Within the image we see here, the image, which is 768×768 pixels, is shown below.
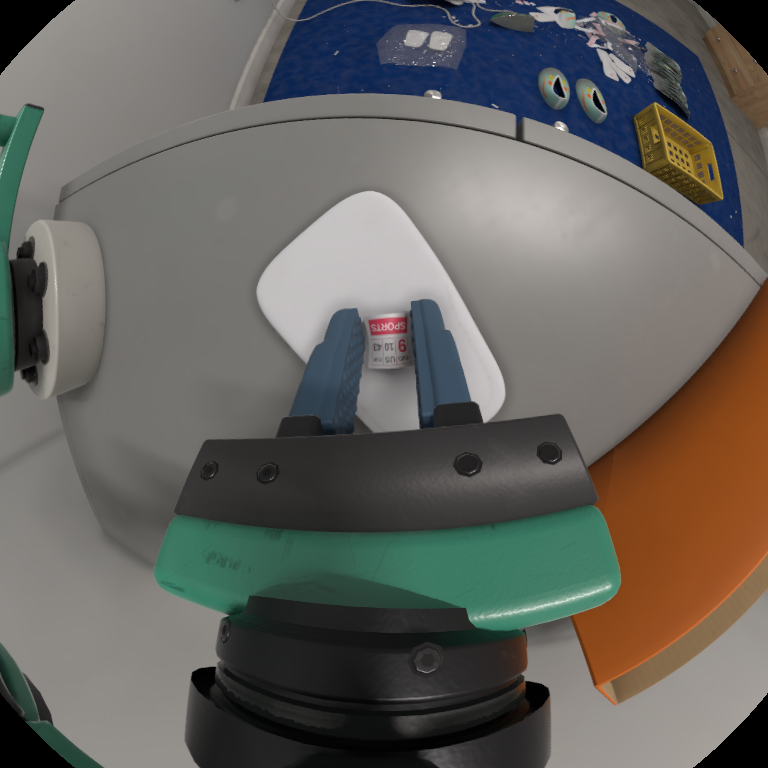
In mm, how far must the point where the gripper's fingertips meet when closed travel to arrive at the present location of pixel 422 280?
24

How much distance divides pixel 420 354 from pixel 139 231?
0.642 ft

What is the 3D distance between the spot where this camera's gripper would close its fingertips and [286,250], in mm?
58

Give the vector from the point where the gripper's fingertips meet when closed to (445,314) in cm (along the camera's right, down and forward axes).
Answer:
(2.5, -0.5, 0.5)

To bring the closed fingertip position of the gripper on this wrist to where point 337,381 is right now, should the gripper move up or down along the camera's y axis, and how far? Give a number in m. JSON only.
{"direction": "down", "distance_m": 0.024}

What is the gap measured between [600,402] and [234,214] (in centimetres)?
21.9

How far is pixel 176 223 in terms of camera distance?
0.125m

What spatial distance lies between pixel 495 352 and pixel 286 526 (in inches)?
4.68

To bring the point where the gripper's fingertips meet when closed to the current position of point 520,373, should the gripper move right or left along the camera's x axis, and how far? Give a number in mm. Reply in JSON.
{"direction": "right", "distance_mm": 65}

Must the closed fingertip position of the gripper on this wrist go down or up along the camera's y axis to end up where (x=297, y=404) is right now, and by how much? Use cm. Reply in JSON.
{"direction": "down", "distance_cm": 3.0}

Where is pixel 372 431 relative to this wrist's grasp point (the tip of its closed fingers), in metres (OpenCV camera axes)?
(-0.007, 0.048, 0.024)

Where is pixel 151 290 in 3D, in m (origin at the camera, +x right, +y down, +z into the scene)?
(-0.144, -0.058, 0.138)

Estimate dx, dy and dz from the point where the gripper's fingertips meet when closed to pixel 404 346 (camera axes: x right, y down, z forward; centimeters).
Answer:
(0.7, 0.9, 0.2)

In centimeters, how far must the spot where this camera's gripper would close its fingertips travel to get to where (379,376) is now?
2.6

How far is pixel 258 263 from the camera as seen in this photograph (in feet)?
0.426

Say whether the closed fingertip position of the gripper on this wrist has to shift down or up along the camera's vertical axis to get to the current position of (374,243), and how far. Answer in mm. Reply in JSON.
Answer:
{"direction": "up", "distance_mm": 35}

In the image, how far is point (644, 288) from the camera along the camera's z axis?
113 mm

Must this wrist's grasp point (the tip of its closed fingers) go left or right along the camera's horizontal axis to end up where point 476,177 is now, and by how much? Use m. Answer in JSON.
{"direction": "right", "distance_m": 0.041}

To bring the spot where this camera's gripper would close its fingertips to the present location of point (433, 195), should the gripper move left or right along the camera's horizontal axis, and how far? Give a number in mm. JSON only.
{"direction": "right", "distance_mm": 21}

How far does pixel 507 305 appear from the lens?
125 millimetres
